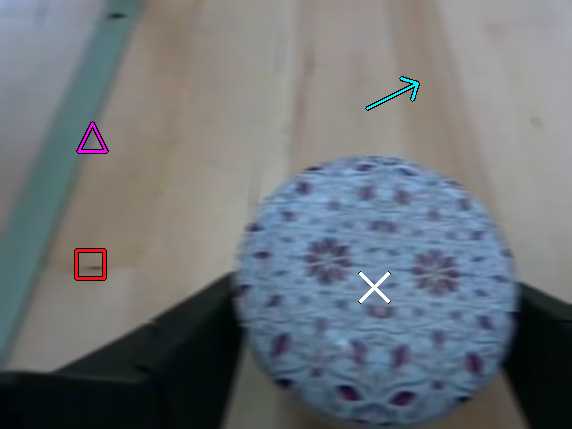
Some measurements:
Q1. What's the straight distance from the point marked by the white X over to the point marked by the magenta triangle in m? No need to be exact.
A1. 0.13 m.

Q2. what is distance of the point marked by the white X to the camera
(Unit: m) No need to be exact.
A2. 0.08 m.

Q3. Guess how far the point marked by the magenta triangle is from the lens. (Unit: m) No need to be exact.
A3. 0.16 m.

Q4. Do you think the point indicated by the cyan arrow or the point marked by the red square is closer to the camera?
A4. The point marked by the red square.

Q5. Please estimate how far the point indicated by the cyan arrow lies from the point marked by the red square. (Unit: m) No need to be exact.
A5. 0.14 m.

